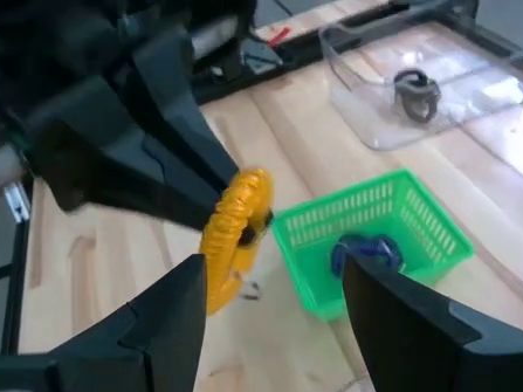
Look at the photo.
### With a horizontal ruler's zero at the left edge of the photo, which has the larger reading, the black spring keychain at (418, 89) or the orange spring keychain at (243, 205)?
The black spring keychain.

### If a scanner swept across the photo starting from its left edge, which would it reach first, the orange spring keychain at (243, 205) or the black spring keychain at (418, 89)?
The orange spring keychain.

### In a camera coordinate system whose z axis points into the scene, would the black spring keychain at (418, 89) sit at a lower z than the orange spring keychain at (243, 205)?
No.

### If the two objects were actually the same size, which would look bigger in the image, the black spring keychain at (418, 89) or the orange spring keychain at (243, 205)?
The orange spring keychain.

